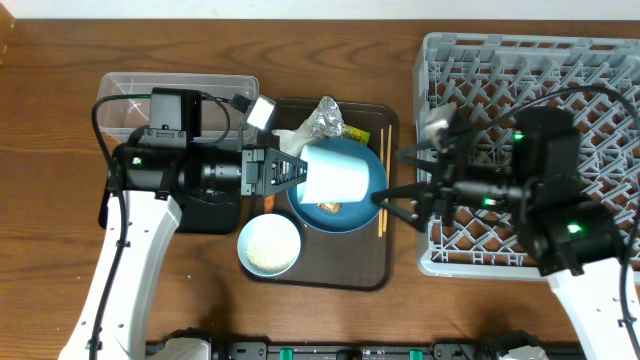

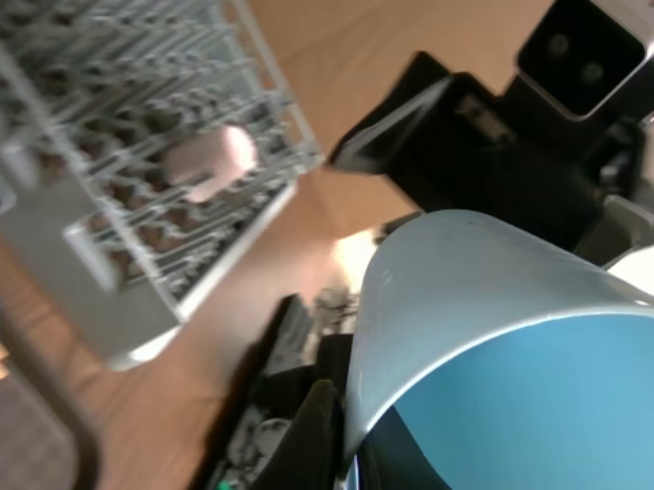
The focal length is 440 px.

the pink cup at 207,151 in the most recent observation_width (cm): 6.8
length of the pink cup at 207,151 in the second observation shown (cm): 10.6
